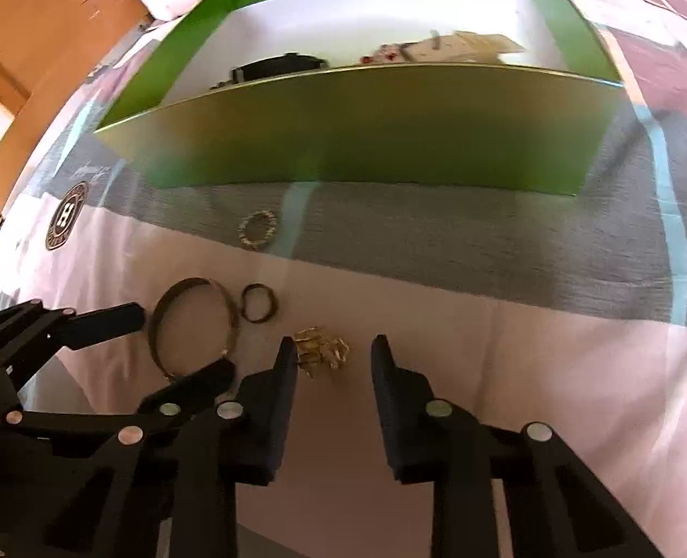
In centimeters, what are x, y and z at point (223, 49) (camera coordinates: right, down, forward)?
(-10.9, -21.0, 24.2)

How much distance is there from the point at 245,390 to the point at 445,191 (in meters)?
0.122

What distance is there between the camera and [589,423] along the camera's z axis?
0.099 meters

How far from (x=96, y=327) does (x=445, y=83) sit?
0.197m

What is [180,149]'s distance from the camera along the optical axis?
0.162m

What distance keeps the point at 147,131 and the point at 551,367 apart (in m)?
0.225

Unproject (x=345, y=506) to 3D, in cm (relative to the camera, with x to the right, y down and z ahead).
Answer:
(0.1, 9.3, 11.4)

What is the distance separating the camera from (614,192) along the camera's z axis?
125 mm

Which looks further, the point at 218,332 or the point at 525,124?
the point at 218,332

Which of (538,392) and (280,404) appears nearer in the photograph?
(280,404)

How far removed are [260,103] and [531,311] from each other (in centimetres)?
14.0

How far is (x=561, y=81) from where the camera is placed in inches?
3.14

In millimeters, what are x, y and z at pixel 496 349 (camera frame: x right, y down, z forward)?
(60, 28, 122)

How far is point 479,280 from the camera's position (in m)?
0.133

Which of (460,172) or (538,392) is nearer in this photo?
(538,392)

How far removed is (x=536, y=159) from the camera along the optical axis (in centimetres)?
11.8

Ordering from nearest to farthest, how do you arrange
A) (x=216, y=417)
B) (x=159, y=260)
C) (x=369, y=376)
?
(x=216, y=417), (x=369, y=376), (x=159, y=260)

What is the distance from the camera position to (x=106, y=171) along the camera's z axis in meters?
0.254

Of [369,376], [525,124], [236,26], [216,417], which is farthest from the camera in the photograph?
[236,26]

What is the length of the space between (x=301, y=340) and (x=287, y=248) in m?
0.048

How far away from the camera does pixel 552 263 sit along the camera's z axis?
0.126m

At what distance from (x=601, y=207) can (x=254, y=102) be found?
167 millimetres

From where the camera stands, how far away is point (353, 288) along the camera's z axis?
0.485 ft
